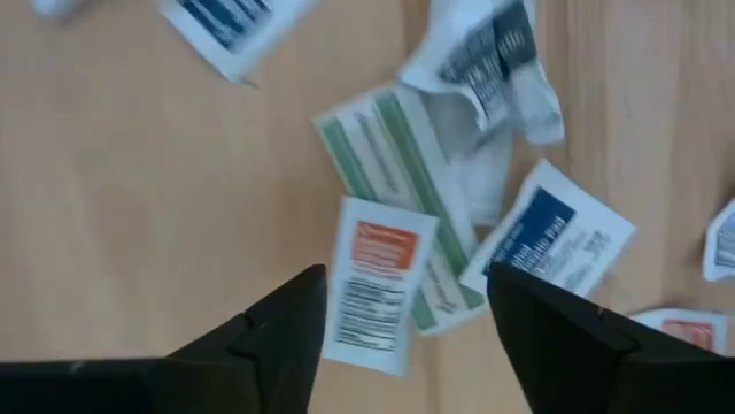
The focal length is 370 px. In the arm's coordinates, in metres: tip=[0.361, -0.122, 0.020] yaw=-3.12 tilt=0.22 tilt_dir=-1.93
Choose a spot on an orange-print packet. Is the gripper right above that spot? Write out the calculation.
Orange-print packet: at (384, 246)
Where the gripper would land: (393, 253)
Error right in the image ≈ -0.003 m
Error up in the image ≈ 0.003 m
Image right, in the arm's axes = (cos(yaw), sin(yaw)) = (cos(-3.12), sin(-3.12)) = (-1.000, -0.022)
Image up, in the arm's axes = (-sin(yaw), cos(yaw)) = (0.022, -1.000)
Move = error right × image right + error up × image up = -0.003 × (-1.000, -0.022) + 0.003 × (0.022, -1.000) = (0.003, -0.003) m
New position = tip + move = (0.361, -0.122) + (0.003, -0.003) = (0.364, -0.125) m
Length of the move = √(0.003² + (-0.003)²) = 0.004 m
Lined up (within 0.02 m)? 0.004 < 0.02, so yes
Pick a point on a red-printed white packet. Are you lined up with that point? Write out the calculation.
Red-printed white packet: at (695, 327)
Where the gripper would land: (393, 253)
Error right in the image ≈ 0.117 m
Error up in the image ≈ -0.032 m
Image right, in the arm's axes = (cos(yaw), sin(yaw)) = (cos(-3.12), sin(-3.12)) = (-1.000, -0.022)
Image up, in the arm's axes = (-sin(yaw), cos(yaw)) = (0.022, -1.000)
Move = error right × image right + error up × image up = 0.117 × (-1.000, -0.022) + (-0.032) × (0.022, -1.000) = (-0.118, 0.029) m
New position = tip + move = (0.361, -0.122) + (-0.118, 0.029) = (0.243, -0.093) m
Length of the move = √((-0.118)² + 0.029²) = 0.122 m
Lined up (within 0.02 m)? 0.122 ≥ 0.02, so no
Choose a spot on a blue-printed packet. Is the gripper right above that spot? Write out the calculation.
Blue-printed packet: at (559, 236)
Where the gripper would land: (393, 253)
Error right in the image ≈ 0.060 m
Error up in the image ≈ 0.006 m
Image right, in the arm's axes = (cos(yaw), sin(yaw)) = (cos(-3.12), sin(-3.12)) = (-1.000, -0.022)
Image up, in the arm's axes = (-sin(yaw), cos(yaw)) = (0.022, -1.000)
Move = error right × image right + error up × image up = 0.060 × (-1.000, -0.022) + 0.006 × (0.022, -1.000) = (-0.060, -0.007) m
New position = tip + move = (0.361, -0.122) + (-0.060, -0.007) = (0.301, -0.129) m
Length of the move = √((-0.060)² + (-0.007)²) = 0.060 m
Lined up (within 0.02 m)? 0.060 ≥ 0.02, so no
